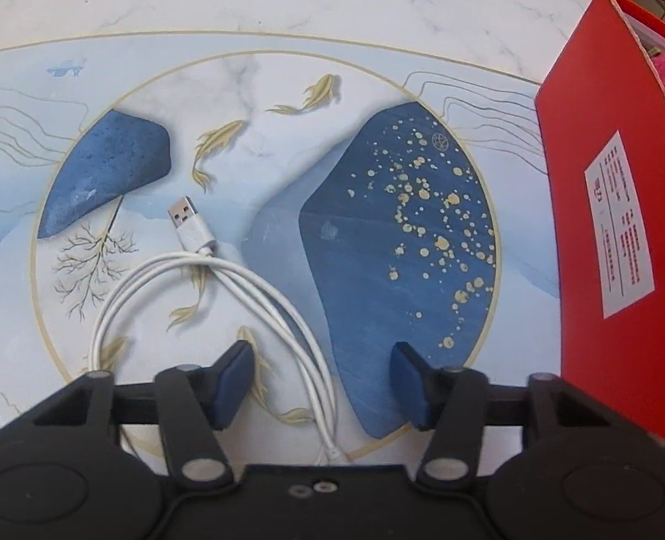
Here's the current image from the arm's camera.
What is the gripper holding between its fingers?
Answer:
Nothing, it looks open
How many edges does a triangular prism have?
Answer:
Nine edges
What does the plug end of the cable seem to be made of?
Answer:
The tip of the plug seems to be made of metal, with a white plastic housing behind it.
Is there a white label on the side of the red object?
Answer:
Yes, there is a white label with printing on its side.
Which is closer to where the photo was taken from, the spot at <223, 154> or the red box at <628, 233>?
Answer:
The red box at <628, 233>.
